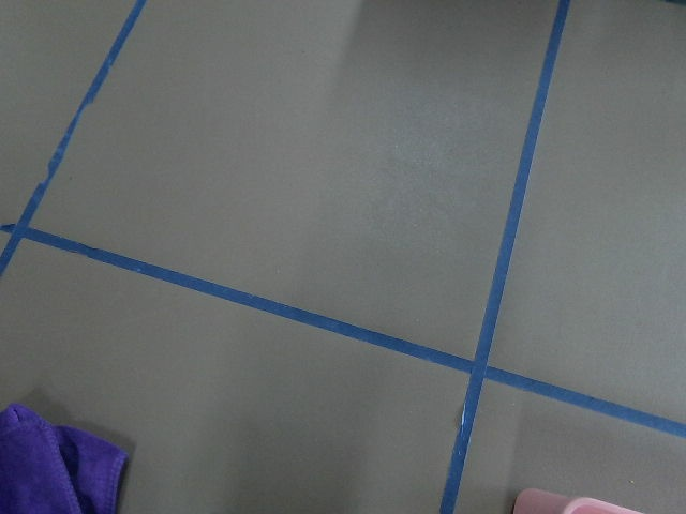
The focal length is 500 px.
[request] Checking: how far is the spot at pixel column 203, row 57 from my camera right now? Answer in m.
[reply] 0.475 m.
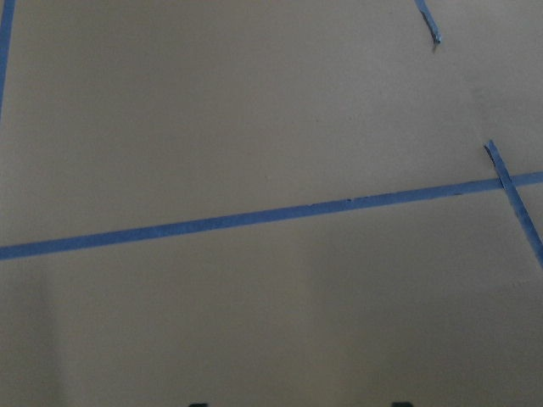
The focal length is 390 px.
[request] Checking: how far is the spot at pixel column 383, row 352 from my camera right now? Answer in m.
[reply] 0.261 m.
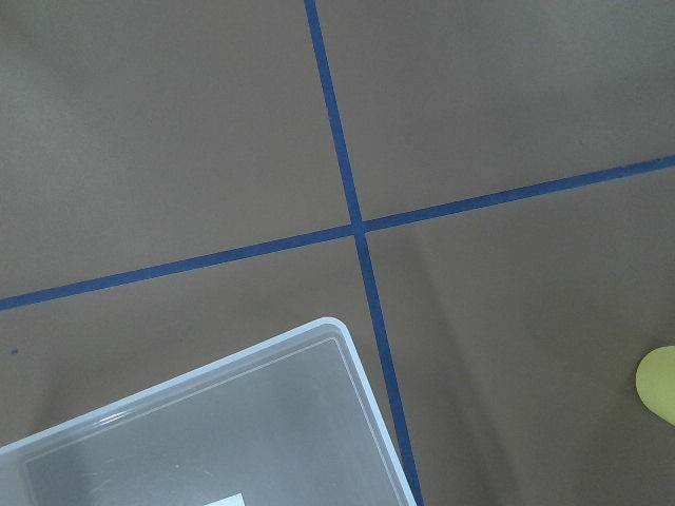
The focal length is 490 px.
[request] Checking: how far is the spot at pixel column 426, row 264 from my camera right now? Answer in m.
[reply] 0.418 m.
